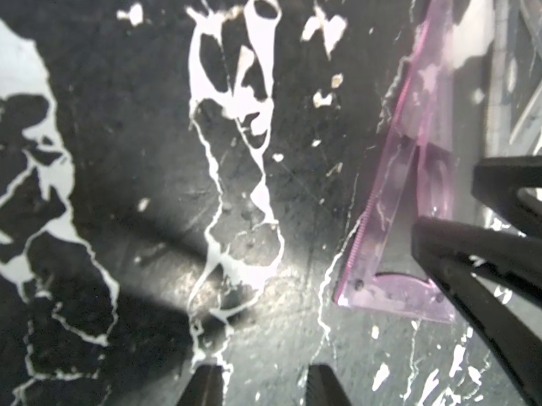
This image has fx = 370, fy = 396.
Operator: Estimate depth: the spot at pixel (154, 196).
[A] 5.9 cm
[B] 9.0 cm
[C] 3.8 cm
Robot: [B]
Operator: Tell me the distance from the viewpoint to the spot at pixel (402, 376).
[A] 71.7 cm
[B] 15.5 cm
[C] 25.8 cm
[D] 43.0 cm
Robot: [B]
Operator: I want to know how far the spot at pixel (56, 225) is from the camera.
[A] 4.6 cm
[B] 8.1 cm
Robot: [B]
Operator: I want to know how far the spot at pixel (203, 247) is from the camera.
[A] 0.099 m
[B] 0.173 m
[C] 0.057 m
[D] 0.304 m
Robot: [A]
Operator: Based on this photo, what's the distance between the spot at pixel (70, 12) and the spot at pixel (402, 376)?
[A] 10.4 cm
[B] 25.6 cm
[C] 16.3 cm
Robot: [C]
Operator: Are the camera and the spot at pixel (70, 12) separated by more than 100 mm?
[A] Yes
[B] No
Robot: [B]
